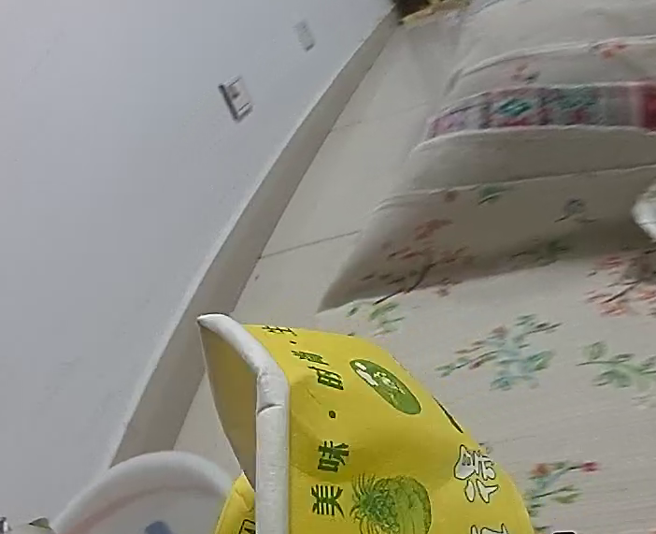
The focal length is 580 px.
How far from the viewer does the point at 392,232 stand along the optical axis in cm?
31.3

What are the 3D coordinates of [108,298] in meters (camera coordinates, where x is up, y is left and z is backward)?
(-0.032, 0.318, -0.798)

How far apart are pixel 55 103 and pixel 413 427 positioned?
2.764 feet

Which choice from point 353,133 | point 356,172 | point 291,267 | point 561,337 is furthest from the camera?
point 353,133

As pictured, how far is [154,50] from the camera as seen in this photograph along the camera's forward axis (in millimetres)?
991

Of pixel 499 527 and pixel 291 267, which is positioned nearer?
pixel 499 527

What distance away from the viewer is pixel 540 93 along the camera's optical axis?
0.261 m

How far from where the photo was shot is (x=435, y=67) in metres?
1.794

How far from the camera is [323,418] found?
88 millimetres

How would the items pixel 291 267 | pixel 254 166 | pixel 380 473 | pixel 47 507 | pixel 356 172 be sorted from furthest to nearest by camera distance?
pixel 356 172 → pixel 254 166 → pixel 291 267 → pixel 47 507 → pixel 380 473

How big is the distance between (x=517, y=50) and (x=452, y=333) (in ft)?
0.496

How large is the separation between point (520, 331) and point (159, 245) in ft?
2.477

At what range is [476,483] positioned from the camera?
0.104 meters

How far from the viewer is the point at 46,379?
2.206 ft

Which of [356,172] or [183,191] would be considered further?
[356,172]

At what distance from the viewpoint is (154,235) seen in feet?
2.992

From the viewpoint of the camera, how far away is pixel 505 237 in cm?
28.9

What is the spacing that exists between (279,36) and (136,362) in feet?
3.145

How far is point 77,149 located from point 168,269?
0.253 meters

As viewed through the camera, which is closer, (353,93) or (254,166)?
(254,166)

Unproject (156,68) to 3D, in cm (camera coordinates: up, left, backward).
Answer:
(37.2, 31.9, -98.9)

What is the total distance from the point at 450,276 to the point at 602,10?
170 millimetres

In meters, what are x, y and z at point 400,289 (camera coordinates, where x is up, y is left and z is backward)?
(-0.012, -0.040, -0.318)
